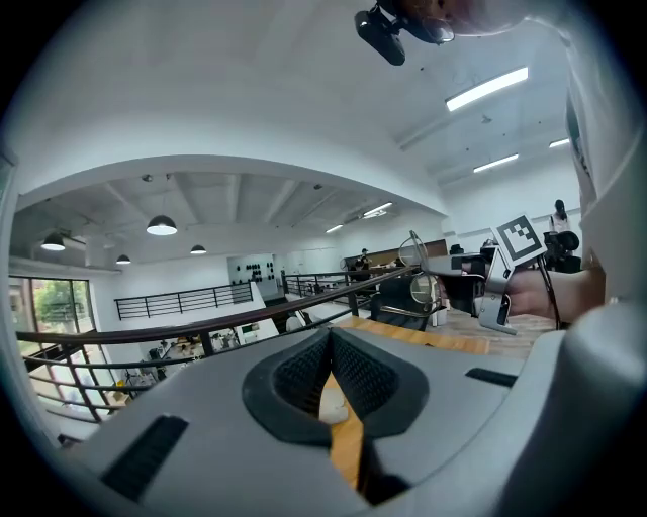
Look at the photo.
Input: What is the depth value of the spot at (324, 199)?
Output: about 5.01 meters
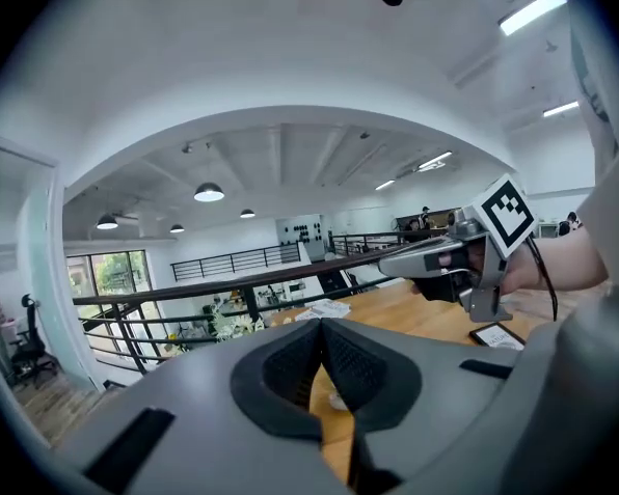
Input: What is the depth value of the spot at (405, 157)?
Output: about 4.40 meters
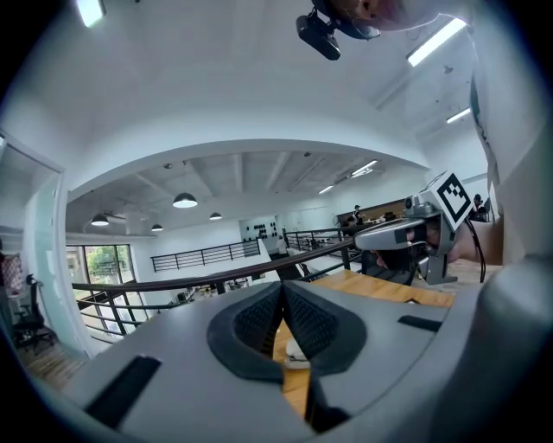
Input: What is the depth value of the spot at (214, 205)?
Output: about 6.02 meters
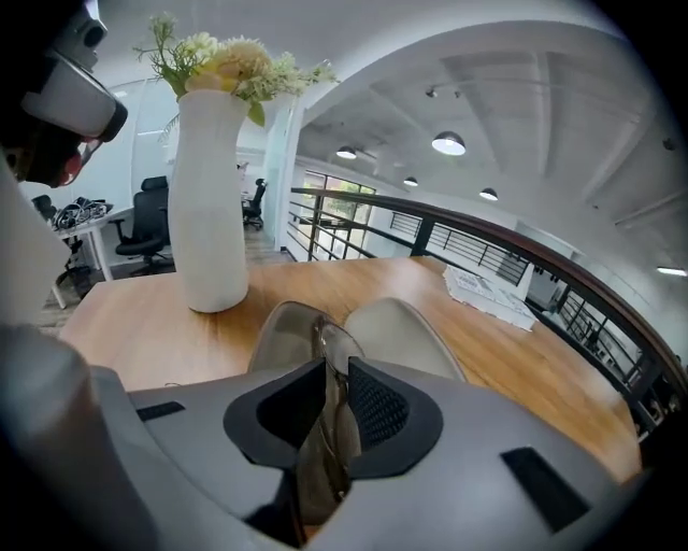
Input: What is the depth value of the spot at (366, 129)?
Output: about 3.68 meters
